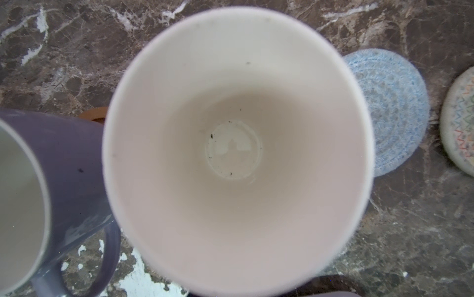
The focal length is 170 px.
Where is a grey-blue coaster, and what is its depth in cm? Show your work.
Position in the image: (390, 81)
Opposite edges: (378, 49), (407, 158)
Size in pixels = √((407 - 378)² + (158 - 49)²) = 113 px
Actual size ≈ 9.4 cm
Distance = focal length · actual size / size in pixels = 170 · 9.4 / 113 = 14.1 cm
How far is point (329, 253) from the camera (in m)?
0.050
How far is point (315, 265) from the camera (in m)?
0.050
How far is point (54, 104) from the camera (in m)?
0.170
